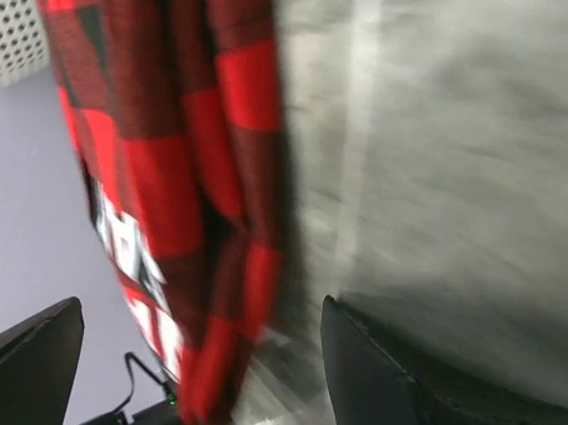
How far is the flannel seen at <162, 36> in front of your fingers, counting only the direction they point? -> 4.5 centimetres
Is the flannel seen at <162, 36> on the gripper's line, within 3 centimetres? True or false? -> False
